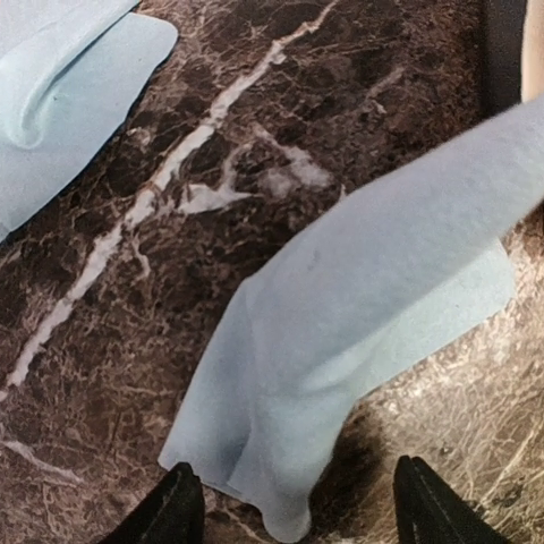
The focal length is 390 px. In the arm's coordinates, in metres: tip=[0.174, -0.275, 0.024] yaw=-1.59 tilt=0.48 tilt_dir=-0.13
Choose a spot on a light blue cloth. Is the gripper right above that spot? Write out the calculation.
Light blue cloth: pixel (40, 82)
Spot straight below the gripper: (298, 470)
Offset right in the image ≈ -0.080 m
Offset up in the image ≈ 0.116 m
Image right, in the arm's axes = (cos(yaw), sin(yaw)) = (cos(-1.59), sin(-1.59)) = (-0.019, -1.000)
Image up, in the arm's axes = (-sin(yaw), cos(yaw)) = (1.000, -0.019)
Move = offset right × image right + offset up × image up = -0.080 × (-0.019, -1.000) + 0.116 × (1.000, -0.019) = (0.118, 0.078) m
New position = tip + move = (0.174, -0.275) + (0.118, 0.078) = (0.292, -0.197) m
Length of the move = √(0.118² + 0.078²) = 0.141 m
Lined up (within 0.02 m)? 0.141 ≥ 0.02, so no
